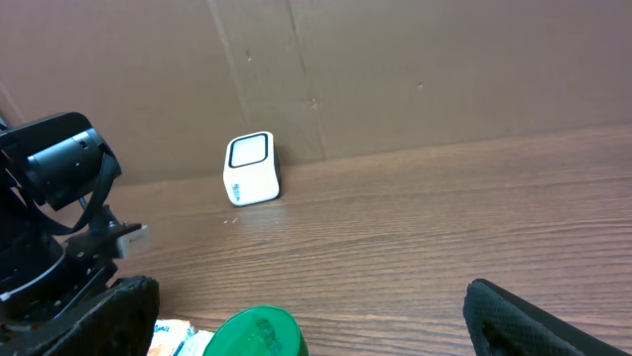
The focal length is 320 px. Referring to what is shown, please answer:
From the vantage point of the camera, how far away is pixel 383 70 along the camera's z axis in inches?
21.71

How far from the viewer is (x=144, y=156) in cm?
76.6

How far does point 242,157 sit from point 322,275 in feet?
0.929

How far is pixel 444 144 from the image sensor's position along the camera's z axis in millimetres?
586

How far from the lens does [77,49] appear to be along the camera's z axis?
2.197 ft

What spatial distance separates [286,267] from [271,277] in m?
0.021

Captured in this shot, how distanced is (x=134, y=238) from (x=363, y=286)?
0.245 metres

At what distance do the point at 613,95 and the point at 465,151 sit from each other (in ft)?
0.741

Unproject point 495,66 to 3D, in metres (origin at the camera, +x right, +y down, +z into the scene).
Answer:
(0.286, -0.177, 0.511)

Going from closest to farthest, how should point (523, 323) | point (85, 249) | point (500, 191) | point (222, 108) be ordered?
point (523, 323), point (85, 249), point (500, 191), point (222, 108)

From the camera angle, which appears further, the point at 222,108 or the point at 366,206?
the point at 222,108

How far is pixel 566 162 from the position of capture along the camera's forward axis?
1.465ft

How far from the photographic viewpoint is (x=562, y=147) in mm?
484

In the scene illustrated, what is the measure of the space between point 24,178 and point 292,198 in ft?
1.158

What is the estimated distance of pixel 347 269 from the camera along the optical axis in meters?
0.361

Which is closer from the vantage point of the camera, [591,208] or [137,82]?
[591,208]

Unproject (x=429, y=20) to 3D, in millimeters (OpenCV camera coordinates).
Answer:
(177, -247, 501)

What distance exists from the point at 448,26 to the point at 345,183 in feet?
0.969

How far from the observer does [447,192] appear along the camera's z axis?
447 mm

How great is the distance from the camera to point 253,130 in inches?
26.09

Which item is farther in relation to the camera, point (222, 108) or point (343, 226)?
point (222, 108)

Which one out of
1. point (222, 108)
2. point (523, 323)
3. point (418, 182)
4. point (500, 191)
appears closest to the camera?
point (523, 323)

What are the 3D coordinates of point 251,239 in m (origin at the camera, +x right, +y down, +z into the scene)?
(-0.092, 0.087, 0.457)
